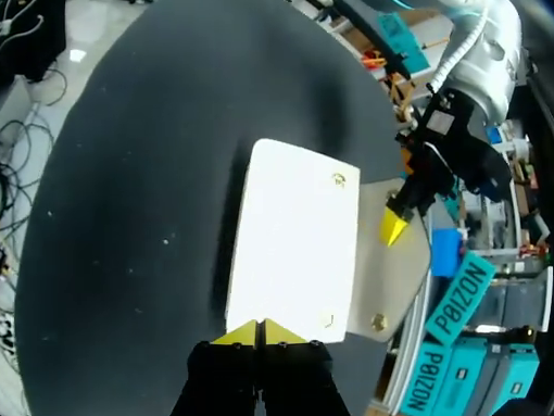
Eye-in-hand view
In terms of distance to the camera, which is greater: the point at <452, 276> or the point at <322, 148>? Answer: the point at <452, 276>
What's the camera depth reading for the point at <83, 174>? Answer: 161 mm
Determine whether the point at <441, 340> or the point at <250, 193> is closer to the camera. Answer: the point at <250, 193>
Range to the point at <229, 87>? Answer: 280 mm
